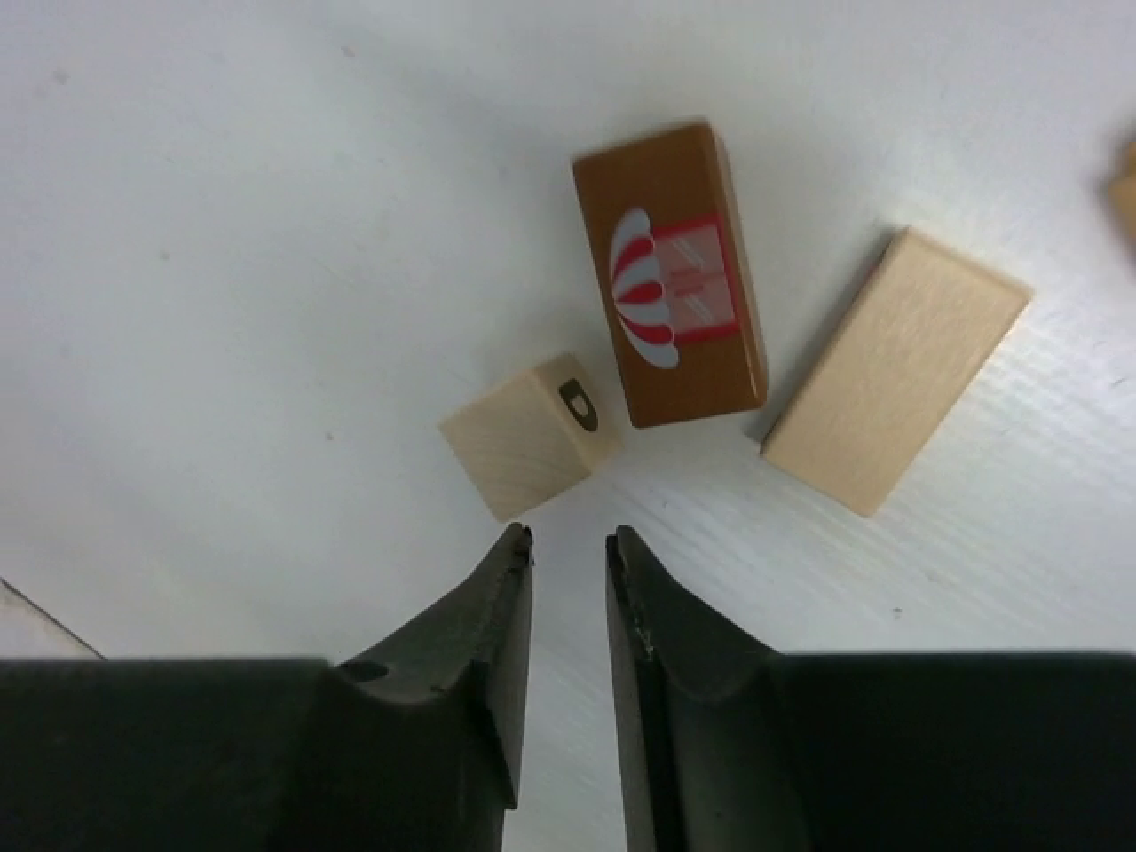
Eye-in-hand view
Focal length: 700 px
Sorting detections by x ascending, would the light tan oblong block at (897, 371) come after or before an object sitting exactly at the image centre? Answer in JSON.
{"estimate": "after"}
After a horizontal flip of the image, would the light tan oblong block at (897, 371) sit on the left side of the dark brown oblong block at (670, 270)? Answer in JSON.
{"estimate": "yes"}
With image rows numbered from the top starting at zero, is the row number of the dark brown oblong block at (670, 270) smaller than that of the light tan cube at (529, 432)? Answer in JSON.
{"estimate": "yes"}
